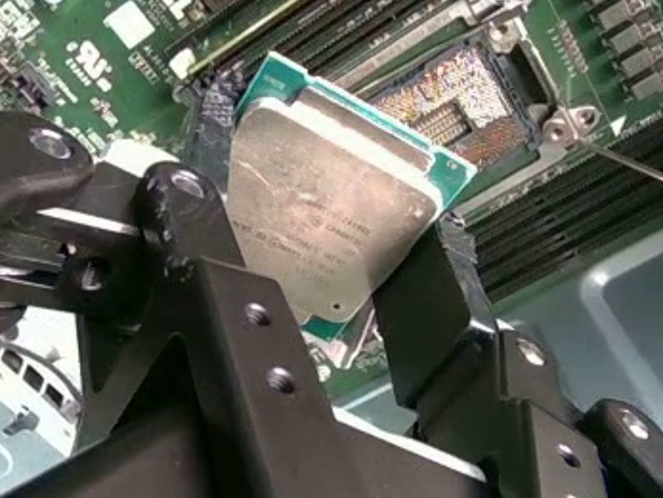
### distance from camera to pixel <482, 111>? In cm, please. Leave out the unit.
27.8

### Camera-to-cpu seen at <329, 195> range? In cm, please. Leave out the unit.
14.6

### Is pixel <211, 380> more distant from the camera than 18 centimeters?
No

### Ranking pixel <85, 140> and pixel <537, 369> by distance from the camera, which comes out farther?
pixel <85, 140>

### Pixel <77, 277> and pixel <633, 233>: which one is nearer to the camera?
pixel <77, 277>

